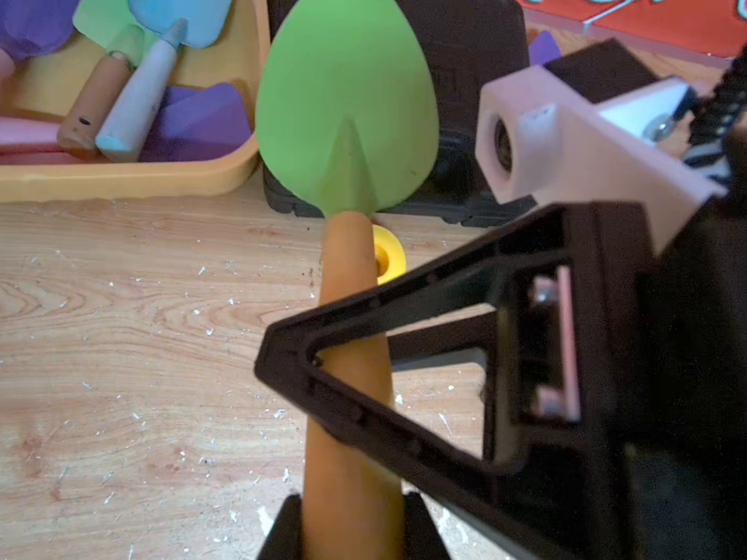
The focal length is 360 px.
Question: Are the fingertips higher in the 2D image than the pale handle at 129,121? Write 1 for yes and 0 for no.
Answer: 0.

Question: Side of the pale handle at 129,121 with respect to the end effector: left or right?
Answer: I'd say left.

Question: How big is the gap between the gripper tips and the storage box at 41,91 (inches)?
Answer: Distance is 14.2 inches.

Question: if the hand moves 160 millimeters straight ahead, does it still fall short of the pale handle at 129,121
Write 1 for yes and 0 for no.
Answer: 1

